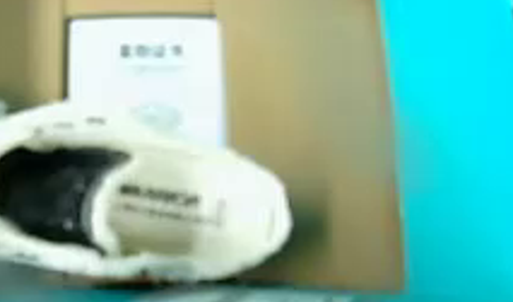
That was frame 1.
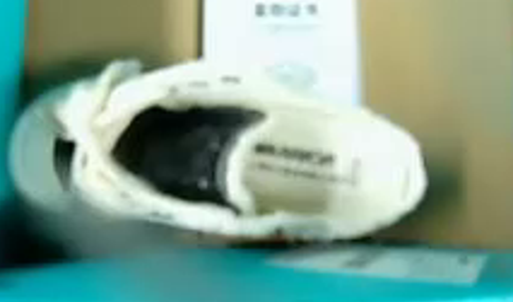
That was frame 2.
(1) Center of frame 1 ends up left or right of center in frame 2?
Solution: right
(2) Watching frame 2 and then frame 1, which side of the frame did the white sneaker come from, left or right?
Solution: right
